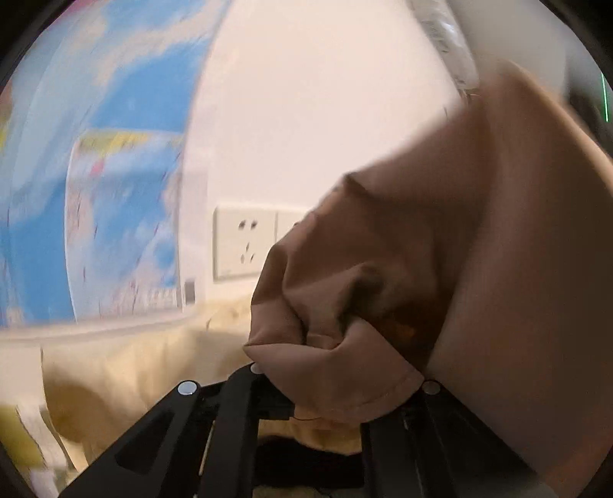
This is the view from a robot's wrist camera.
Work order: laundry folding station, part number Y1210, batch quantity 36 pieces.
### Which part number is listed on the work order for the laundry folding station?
The part number listed is Y1210.

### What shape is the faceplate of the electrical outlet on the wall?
Roughly square

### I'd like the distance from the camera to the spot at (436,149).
Approx. 7.2 cm

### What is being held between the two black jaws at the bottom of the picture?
A piece of brown cloth

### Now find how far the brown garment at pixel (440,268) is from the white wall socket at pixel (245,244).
Approx. 23.5 cm

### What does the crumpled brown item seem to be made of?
It seems to be made of soft fabric.

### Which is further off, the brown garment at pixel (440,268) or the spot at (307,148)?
The spot at (307,148)

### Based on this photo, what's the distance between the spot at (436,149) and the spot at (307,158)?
Approx. 27.1 cm

